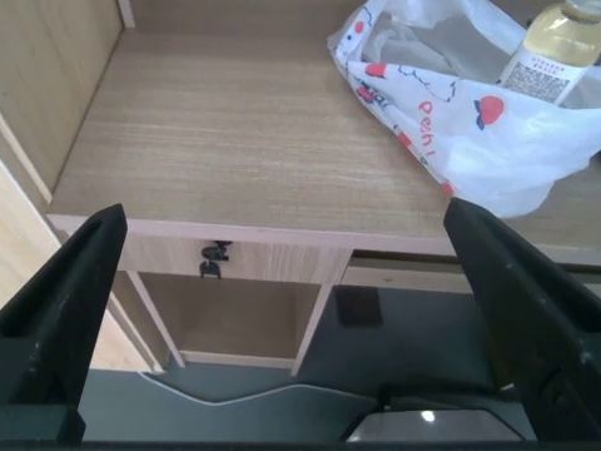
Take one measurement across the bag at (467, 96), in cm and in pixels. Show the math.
Real size ≈ 29.0 cm
Edges: (342, 28), (587, 161)
Size in pixels = √((587 − 342)² + (161 − 28)²) = 279 px
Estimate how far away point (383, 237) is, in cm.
39.1
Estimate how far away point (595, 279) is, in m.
0.467
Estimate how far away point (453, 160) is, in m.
0.367
